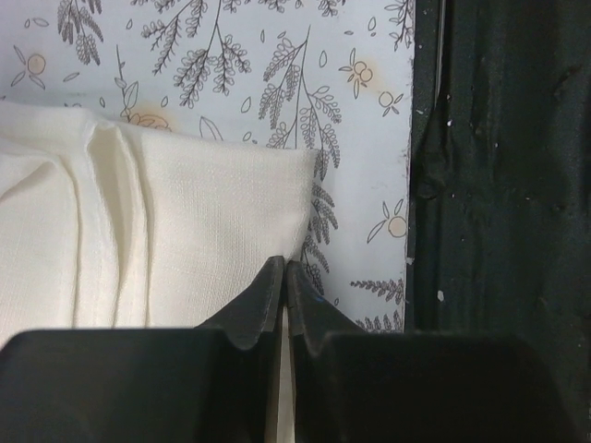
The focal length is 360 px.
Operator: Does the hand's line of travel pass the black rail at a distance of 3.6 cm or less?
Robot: no
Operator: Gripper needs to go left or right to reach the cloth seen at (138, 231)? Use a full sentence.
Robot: To grasp the cloth, the jaws have to slide left.
